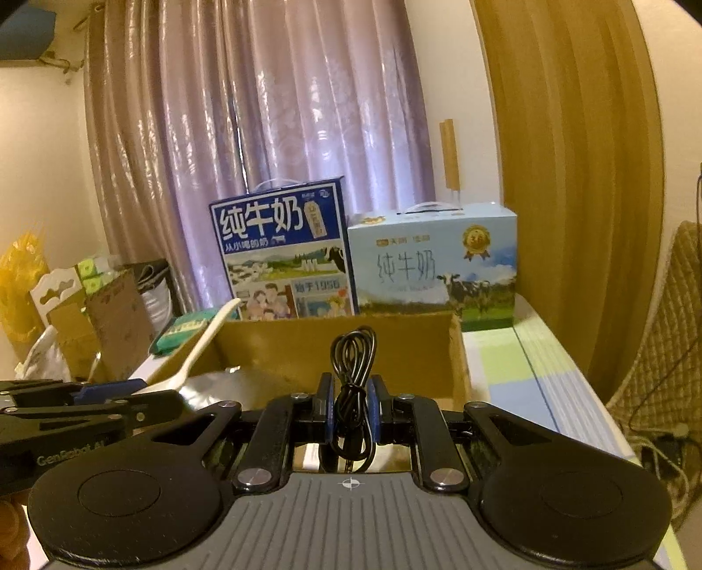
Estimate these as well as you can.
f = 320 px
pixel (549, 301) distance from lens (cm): 66
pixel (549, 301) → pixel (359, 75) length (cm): 117
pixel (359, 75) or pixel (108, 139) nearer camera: pixel (359, 75)
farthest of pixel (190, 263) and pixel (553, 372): pixel (190, 263)
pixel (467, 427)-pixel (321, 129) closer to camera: pixel (467, 427)
